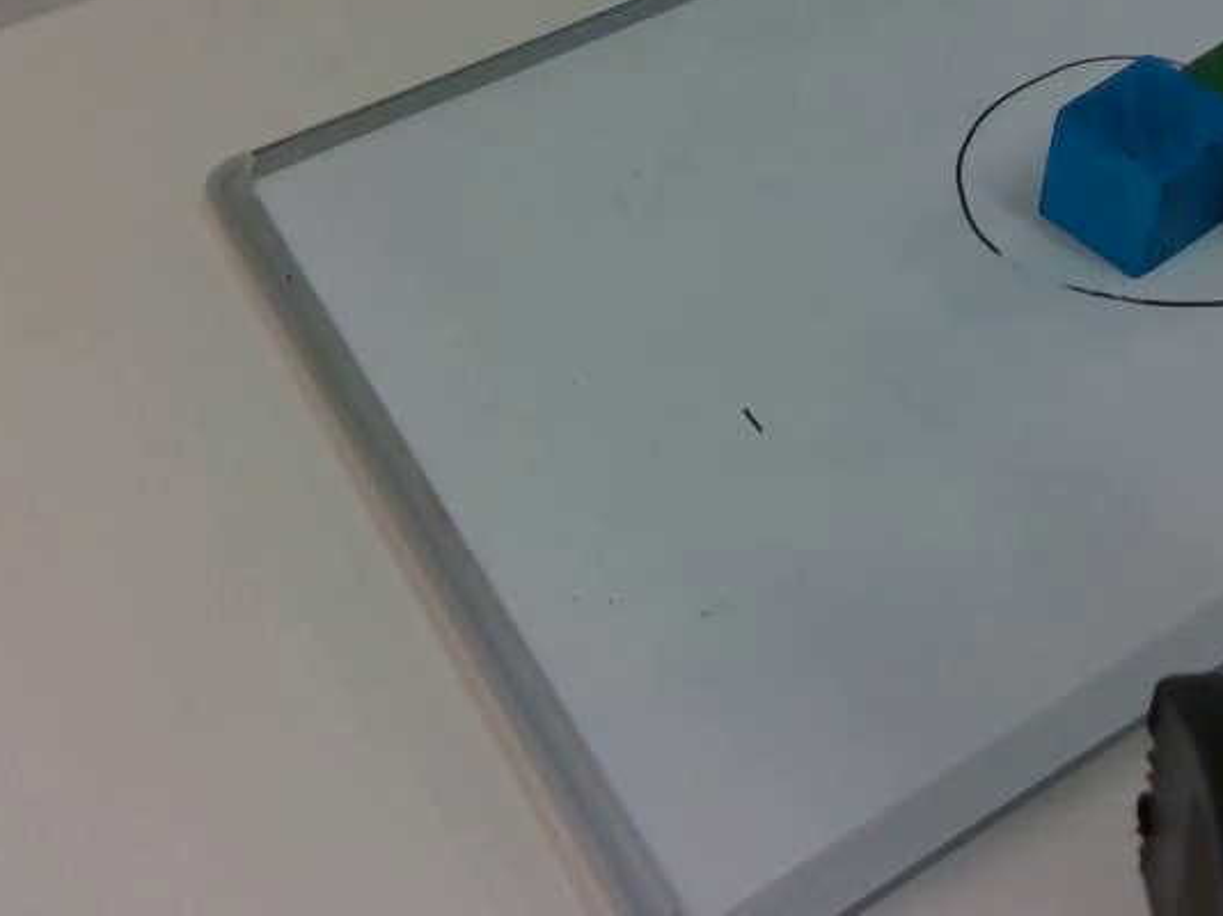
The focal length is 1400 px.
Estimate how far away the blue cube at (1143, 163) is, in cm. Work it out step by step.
Real size ~ 6.7 cm
Opposite edges: (1093, 247), (1194, 81)
Apparent size = sqrt((1194 - 1093)**2 + (247 - 81)**2) = 194 px
Depth = focal length * real size / apparent size = 1400 * 6.7 / 194 = 48.4 cm
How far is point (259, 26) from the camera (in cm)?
66.2
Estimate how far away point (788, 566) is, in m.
0.448
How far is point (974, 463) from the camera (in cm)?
47.0
